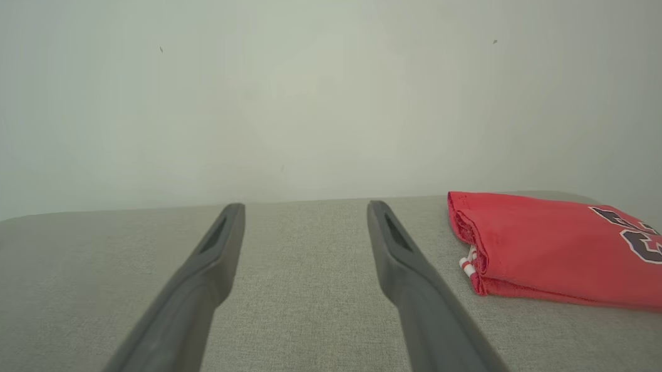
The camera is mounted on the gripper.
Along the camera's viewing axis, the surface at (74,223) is 46.2 centimetres out.
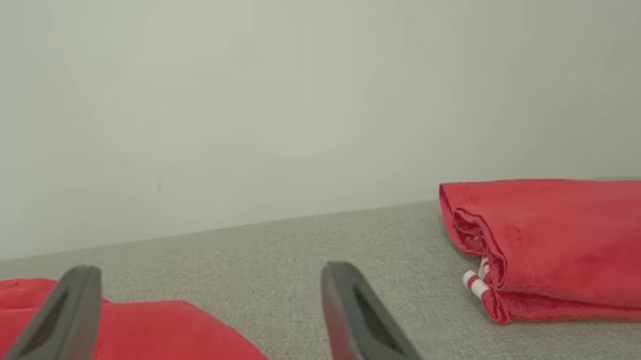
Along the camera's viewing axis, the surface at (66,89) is 59.2 centimetres out.
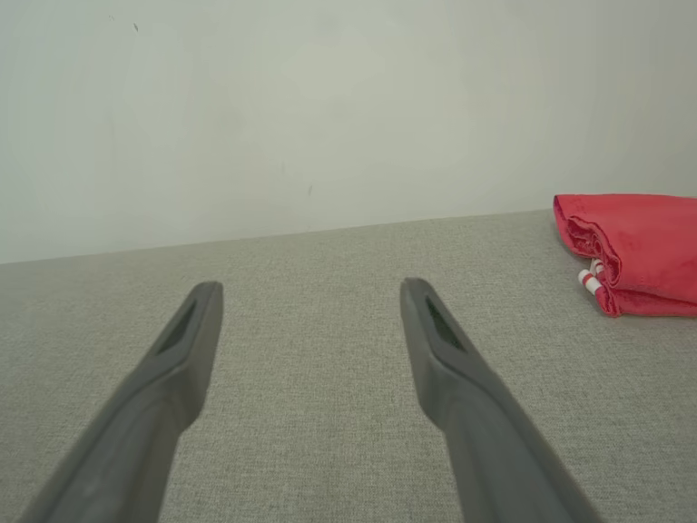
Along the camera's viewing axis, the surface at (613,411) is 22.7 centimetres out.
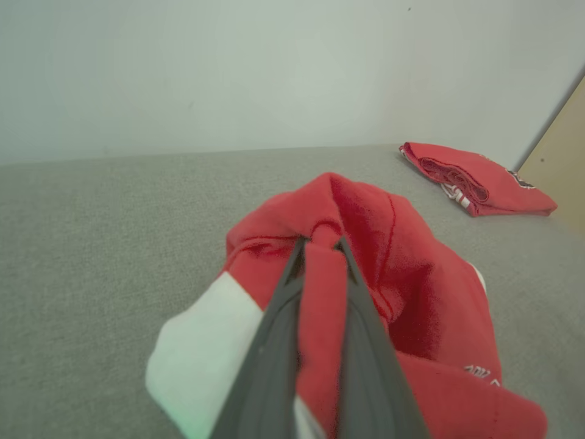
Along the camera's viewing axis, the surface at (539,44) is 72.7 centimetres out.
